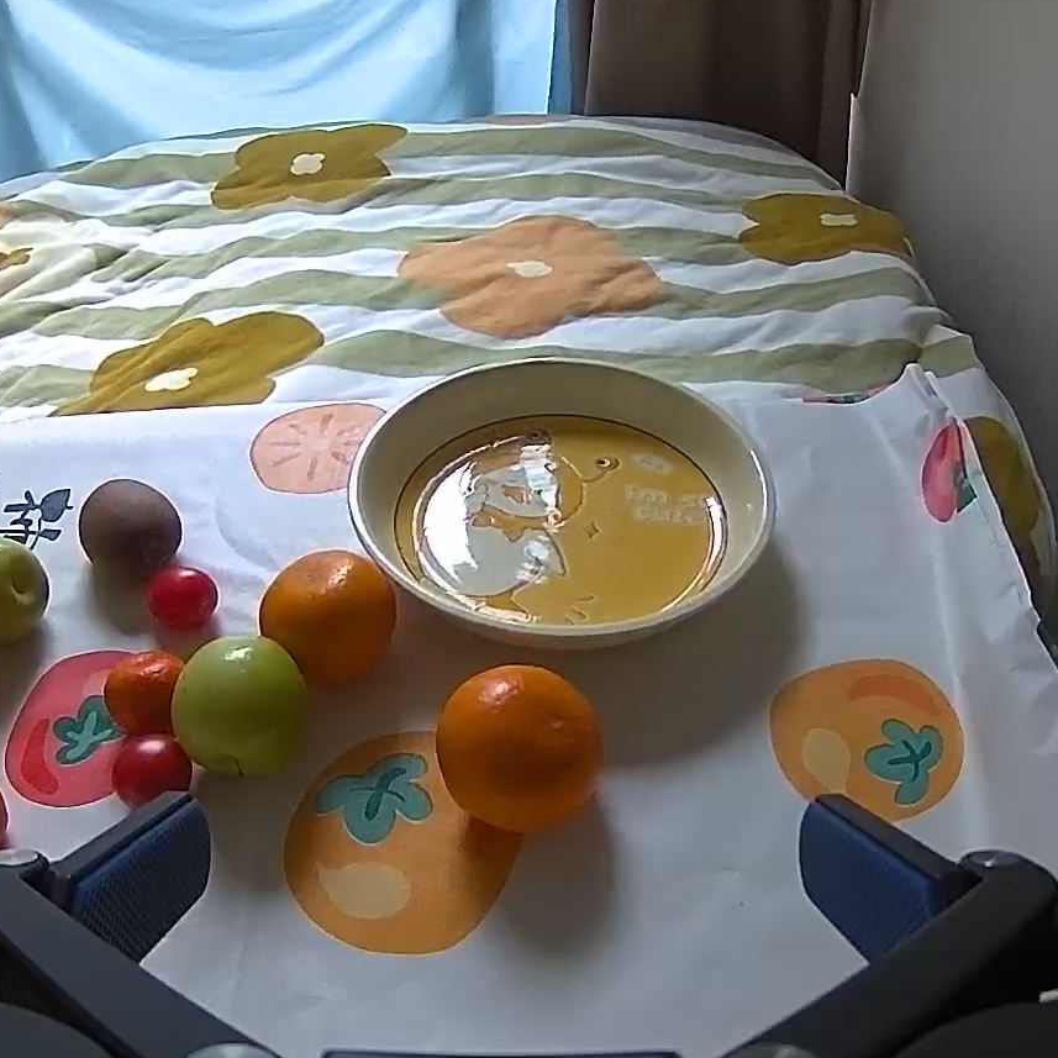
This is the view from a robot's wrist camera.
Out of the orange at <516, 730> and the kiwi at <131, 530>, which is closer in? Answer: The orange.
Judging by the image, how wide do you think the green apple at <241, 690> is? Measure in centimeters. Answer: 5.1 centimeters.
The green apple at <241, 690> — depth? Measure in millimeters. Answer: 333 millimeters.
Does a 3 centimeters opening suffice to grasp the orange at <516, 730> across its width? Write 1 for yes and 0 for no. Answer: 0
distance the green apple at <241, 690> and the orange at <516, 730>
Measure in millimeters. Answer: 104 millimeters.
